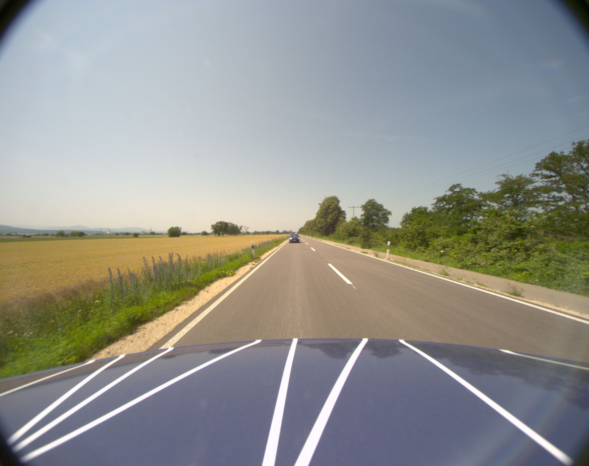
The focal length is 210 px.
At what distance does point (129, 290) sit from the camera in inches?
207

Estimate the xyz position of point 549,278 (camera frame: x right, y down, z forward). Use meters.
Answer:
(9.30, 1.58, 7.58)

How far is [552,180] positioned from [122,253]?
173ft

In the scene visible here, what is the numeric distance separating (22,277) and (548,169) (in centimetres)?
5022

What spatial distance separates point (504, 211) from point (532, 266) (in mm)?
5232

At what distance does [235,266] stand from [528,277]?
37.8 ft

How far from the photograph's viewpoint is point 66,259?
18901mm

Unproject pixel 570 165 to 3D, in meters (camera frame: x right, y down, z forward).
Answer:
(36.12, -9.21, 27.23)

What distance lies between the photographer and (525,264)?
902cm

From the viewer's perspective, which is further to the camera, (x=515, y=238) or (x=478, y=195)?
(x=478, y=195)

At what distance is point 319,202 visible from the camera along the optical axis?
79741 mm

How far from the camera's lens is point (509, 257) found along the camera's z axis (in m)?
9.52

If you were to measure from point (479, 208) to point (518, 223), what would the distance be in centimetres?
4644

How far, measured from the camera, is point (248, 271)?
31.6 feet

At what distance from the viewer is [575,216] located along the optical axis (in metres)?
22.8

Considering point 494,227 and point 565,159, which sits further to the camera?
point 565,159

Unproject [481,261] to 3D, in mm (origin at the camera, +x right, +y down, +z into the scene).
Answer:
(9399, 1311, 10435)

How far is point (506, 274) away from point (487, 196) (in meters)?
38.9

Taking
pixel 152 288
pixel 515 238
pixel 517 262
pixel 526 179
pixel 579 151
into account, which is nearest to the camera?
pixel 152 288

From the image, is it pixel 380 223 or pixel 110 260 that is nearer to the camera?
pixel 110 260

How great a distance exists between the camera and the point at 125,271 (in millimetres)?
12460

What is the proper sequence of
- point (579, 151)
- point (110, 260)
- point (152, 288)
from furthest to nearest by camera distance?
1. point (579, 151)
2. point (110, 260)
3. point (152, 288)

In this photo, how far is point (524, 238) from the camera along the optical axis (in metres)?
10.1
